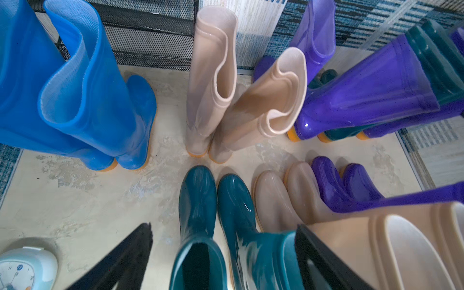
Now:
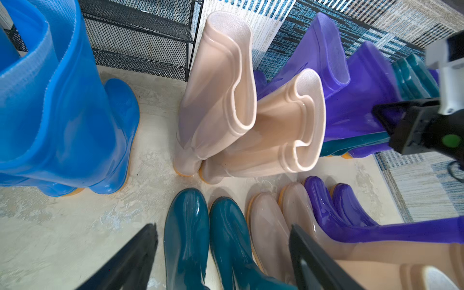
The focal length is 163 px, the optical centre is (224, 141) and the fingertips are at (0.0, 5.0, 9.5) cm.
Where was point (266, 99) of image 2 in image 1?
[260, 80]
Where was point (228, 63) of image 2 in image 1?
[219, 50]
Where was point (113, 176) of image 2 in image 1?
[136, 151]
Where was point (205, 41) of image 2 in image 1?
[198, 33]
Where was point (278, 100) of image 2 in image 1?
[267, 79]
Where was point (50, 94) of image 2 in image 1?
[85, 82]
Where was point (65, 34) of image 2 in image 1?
[92, 41]
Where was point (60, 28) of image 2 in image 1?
[89, 37]
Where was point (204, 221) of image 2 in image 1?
[211, 192]
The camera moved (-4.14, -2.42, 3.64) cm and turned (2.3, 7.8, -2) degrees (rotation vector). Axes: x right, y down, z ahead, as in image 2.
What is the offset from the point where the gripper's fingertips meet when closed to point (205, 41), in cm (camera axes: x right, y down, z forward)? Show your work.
Match in image 1: (198, 33)
Lens distortion: small
With the camera's turn undone = (198, 33) rotated by (-2.3, -7.8, 2) degrees = (179, 38)
Parallax in x = 179 - 205 = -26 px
Pixels from centre = 179 - 224 = -45 px
Depth = (focal length · move right - pixels from centre · move ahead) / parallax = (163 · (-4.14) - (-45) · 3.64) / (-26) = (-674.82 - (-163.8)) / (-26) = -511.02 / (-26) = 19.7 cm
Right of the camera ≈ -2.3 cm
Down from the camera ≈ -11.3 cm
Offset = (right, down, depth) - fingertips = (-2.3, -11.3, 19.7) - (0.0, 5.0, 9.5) = (-2.3, -16.3, 10.2) cm
Between the fingers? no
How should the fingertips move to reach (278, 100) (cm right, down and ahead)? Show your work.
Match in image 1: (267, 79)
Lens distortion: small
With the camera's turn undone = (267, 79) rotated by (-2.3, -7.8, 2) degrees = (245, 89)
Parallax in x = 245 - 278 = -33 px
Pixels from centre = 245 - 224 = 21 px
Depth = (focal length · move right - pixels from centre · move ahead) / parallax = (163 · (-4.14) - 21 · 3.64) / (-33) = (-674.82 - 76.44) / (-33) = -751.26 / (-33) = 22.8 cm
Right of the camera ≈ 7.6 cm
Down from the camera ≈ -5.3 cm
Offset = (right, down, depth) - fingertips = (7.6, -5.3, 22.8) - (0.0, 5.0, 9.5) = (7.6, -10.3, 13.3) cm
Between the fingers? no
